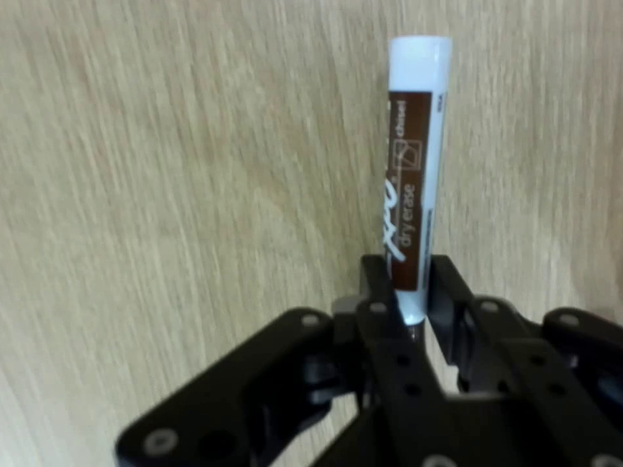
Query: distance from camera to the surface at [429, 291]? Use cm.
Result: Depth: 15.6 cm.
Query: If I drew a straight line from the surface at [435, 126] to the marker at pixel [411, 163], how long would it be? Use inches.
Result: ~0.5 in
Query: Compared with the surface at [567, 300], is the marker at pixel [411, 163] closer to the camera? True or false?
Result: True
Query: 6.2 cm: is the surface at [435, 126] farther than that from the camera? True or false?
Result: True
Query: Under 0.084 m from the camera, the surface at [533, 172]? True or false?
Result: False
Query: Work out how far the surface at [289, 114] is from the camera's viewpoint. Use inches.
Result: Maybe 6.5 in.
